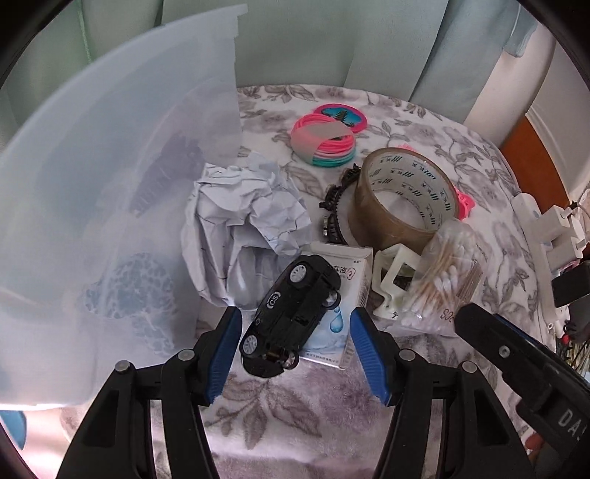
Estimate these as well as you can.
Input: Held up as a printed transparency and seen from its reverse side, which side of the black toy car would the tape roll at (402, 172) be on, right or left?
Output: left
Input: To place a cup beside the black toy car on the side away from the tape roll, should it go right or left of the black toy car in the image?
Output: left
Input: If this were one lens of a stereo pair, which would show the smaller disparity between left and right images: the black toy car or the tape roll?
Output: the tape roll
